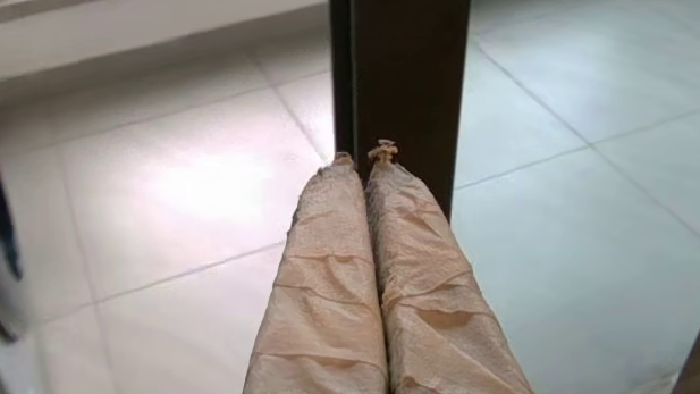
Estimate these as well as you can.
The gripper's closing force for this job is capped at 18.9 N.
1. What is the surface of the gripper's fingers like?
They are covered in wrinkled, tan, tape-like wrapping with frayed tips.
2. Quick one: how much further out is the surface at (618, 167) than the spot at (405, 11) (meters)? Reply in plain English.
From the camera, the surface at (618, 167) is more distant than the spot at (405, 11) by 1.25 m.
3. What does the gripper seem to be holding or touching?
possibly the dark upright post
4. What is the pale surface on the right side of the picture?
a tiled floor
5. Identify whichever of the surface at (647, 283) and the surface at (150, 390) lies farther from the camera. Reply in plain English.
Measured from the camera, the farther of the surface at (647, 283) and the surface at (150, 390) is the surface at (647, 283).
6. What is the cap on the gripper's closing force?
The closing force is capped at 18.9 N.
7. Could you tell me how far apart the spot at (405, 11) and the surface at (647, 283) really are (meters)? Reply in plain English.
The spot at (405, 11) and the surface at (647, 283) are 1.18 m apart.
